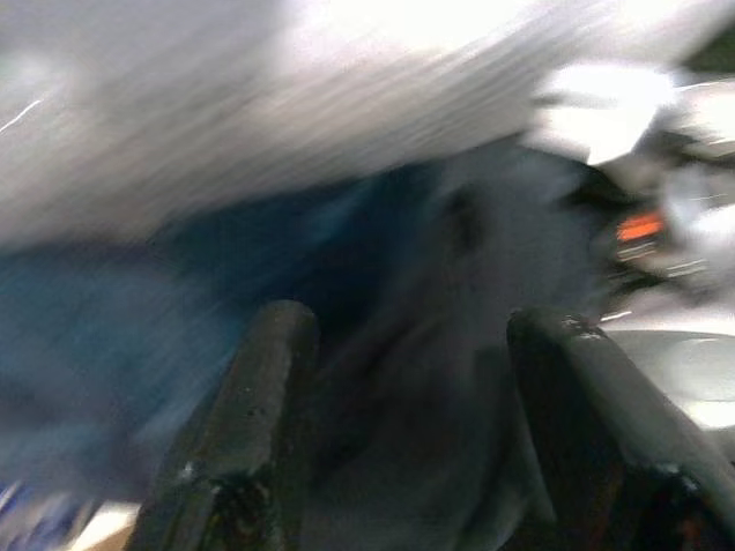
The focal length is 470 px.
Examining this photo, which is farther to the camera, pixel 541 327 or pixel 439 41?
pixel 439 41

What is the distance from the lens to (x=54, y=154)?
12.6cm

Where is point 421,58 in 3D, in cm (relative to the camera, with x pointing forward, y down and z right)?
(15.6, -7.2, 1.8)

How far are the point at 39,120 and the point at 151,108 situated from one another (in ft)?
0.084

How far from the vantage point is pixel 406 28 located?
14.0cm

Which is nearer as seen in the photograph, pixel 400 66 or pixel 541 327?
pixel 541 327

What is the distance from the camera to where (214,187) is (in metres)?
0.169

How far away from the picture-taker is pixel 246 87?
0.131 meters

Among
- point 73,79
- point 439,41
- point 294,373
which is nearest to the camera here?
point 294,373

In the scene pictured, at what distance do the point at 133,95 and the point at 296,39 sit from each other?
4.4cm

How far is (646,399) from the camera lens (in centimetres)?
6.3

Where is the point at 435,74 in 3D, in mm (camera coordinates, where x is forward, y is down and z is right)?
(168, -72, 24)

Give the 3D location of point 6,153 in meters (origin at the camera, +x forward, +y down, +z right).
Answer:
(0.119, -0.031, -0.091)

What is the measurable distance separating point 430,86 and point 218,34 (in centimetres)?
8.5

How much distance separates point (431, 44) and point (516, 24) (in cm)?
3.7

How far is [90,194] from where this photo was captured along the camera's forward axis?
0.147 m

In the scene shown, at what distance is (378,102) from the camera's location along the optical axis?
16.6cm

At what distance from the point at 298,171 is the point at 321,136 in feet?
0.064

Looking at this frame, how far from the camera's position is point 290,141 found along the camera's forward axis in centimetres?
16.5

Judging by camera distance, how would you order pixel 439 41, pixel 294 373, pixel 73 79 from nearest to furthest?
pixel 294 373
pixel 73 79
pixel 439 41

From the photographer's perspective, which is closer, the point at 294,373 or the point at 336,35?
the point at 294,373

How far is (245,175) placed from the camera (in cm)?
17.1
